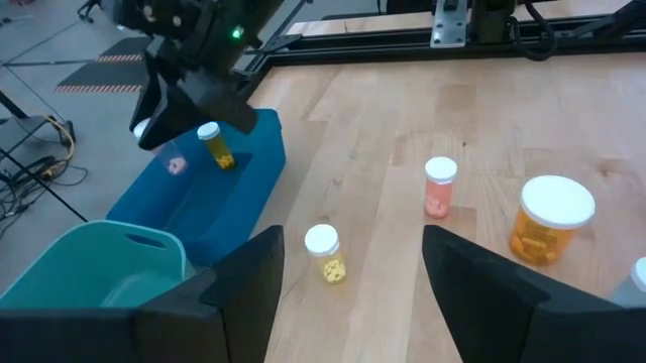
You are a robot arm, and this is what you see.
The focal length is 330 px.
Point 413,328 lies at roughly 0.256 m from the camera.
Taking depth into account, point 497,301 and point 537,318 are 0.011 m apart.
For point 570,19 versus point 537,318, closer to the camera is point 537,318.
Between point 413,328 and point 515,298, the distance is 0.217 m.
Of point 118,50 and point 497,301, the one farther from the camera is point 118,50.
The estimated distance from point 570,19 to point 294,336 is 0.570 m.
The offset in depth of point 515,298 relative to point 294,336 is -0.208 m.
